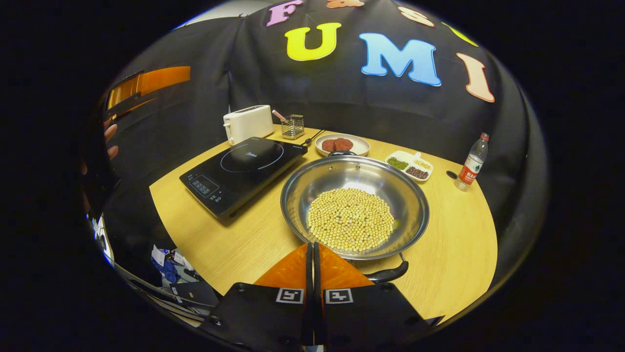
Find the distance between the pot @ (355,205) and the camera. Measure in millimeters. Reply in plain English. Answer: The pot @ (355,205) lies at roughly 311 mm from the camera.
Distance of the induction cooktop @ (244,168) from the lens, in millimeters? Reply in plain English. Answer: In this image, the depth of the induction cooktop @ (244,168) is roughly 360 mm.
Pick the nearer of the surface at (425,278) and the surface at (326,114). Reply in plain English. Answer: Between the surface at (326,114) and the surface at (425,278), the nearer to the camera turns out to be the surface at (425,278).
hey which is further back, the surface at (361,231) or the surface at (239,210)
Reply in plain English. Answer: Of the surface at (361,231) and the surface at (239,210), the one farther from the camera is the surface at (239,210).
